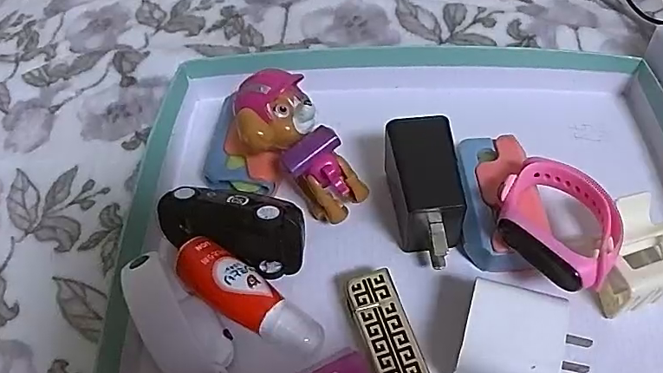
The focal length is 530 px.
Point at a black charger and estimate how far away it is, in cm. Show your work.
Location: (421, 180)
Edge pixels: (412, 116), (441, 267)
Size in pixels = √((441 − 412)² + (267 − 116)²) = 154 px
Actual size ≈ 7.1 cm
Depth = focal length × actual size / size in pixels = 530 × 7.1 / 154 = 24.4 cm
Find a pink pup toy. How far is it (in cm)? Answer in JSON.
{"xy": [276, 121], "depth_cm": 24.0}
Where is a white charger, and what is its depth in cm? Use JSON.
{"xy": [506, 339], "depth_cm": 19.9}
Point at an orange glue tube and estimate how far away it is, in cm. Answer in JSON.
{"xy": [237, 288], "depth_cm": 22.3}
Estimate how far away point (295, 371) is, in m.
0.225
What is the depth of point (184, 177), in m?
0.288
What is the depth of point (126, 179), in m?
0.292
